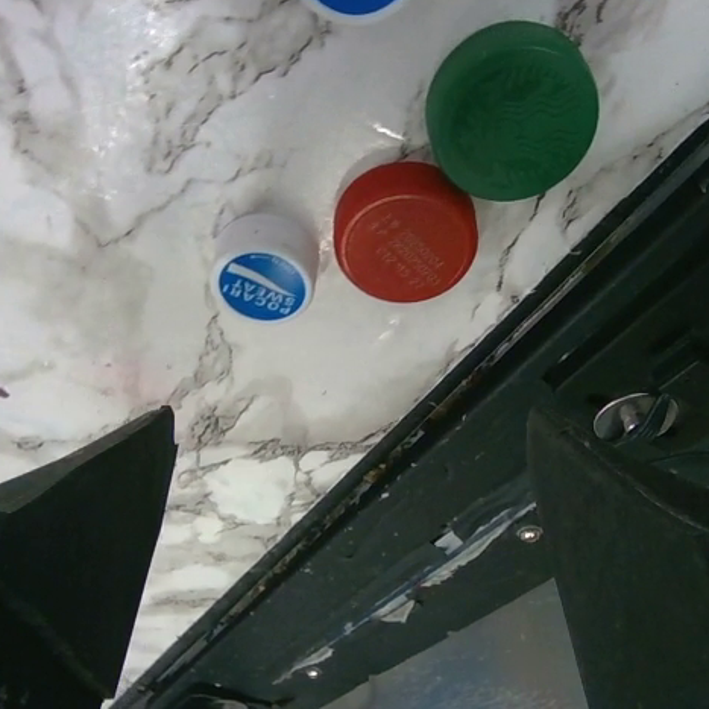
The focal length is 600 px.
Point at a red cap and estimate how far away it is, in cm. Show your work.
Position in the image: (407, 233)
Opposite edges: (334, 231), (477, 231)
Apparent size = 477 - 334 = 143 px
Physical size ≈ 3.8 cm
Depth = focal length · physical size / apparent size = 600 · 3.8 / 143 = 15.9 cm
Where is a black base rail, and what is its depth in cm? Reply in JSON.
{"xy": [498, 418], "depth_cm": 23.5}
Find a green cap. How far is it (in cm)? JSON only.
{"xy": [513, 108], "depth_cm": 13.6}
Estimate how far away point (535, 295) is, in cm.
19.1
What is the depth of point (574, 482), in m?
0.116
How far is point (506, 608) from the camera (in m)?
0.355
